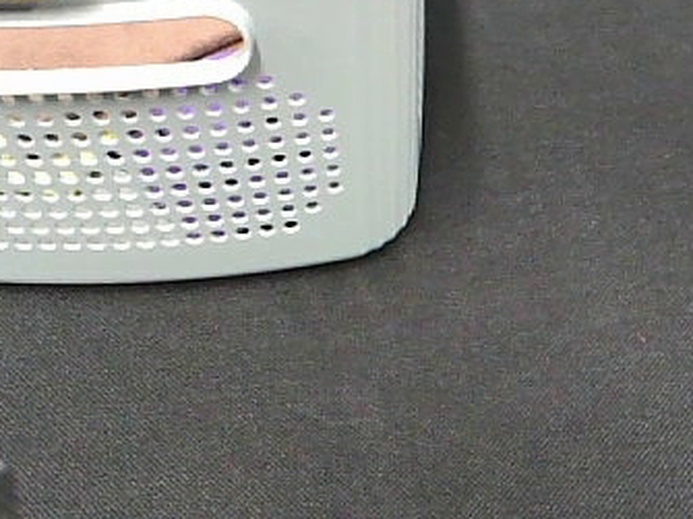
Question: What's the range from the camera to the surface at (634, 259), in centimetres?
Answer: I'd say 43.8 centimetres.

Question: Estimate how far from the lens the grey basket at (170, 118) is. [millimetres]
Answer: The grey basket at (170, 118) sits about 369 millimetres away.

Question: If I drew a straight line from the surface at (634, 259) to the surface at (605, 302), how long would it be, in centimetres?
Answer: About 2.8 centimetres.

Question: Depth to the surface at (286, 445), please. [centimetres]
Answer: Looks like 39.6 centimetres.

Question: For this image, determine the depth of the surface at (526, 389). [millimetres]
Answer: 401 millimetres from the camera.

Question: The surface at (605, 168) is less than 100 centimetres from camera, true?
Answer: Yes.

